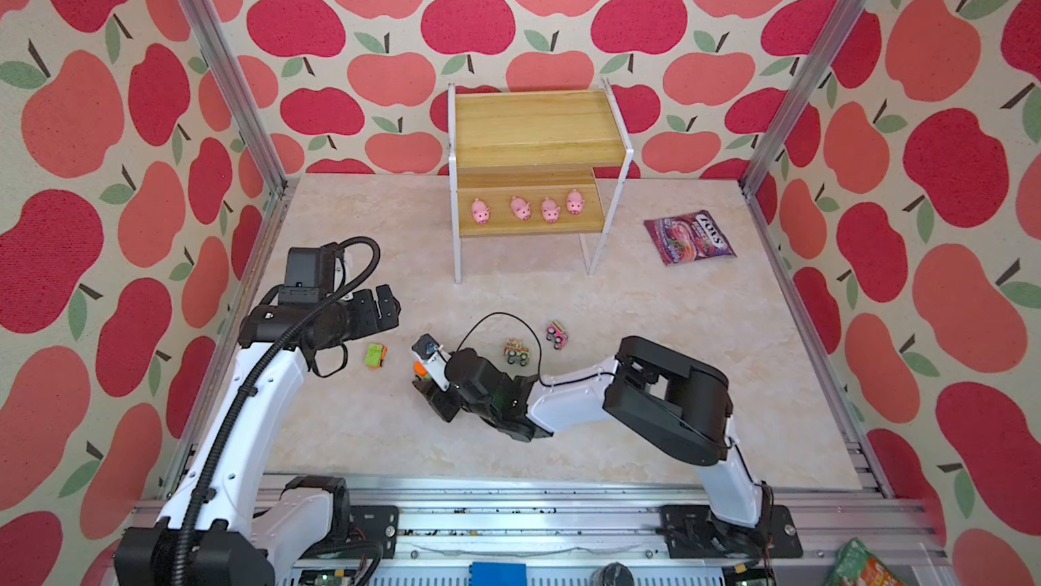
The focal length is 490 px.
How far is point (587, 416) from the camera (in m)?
0.605
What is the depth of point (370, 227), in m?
1.144
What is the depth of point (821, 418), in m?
0.875
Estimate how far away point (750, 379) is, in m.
0.910
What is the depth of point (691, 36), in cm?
99.7
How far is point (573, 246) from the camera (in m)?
1.109
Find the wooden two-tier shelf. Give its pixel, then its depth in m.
(525, 165), 0.800 m
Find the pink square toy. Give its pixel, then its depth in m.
(522, 210), 0.934 m
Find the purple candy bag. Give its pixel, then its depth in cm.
(677, 238), 108.7 cm
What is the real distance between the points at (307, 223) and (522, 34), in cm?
64.4
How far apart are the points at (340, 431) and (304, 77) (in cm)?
71.2
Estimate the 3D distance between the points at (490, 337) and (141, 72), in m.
0.747
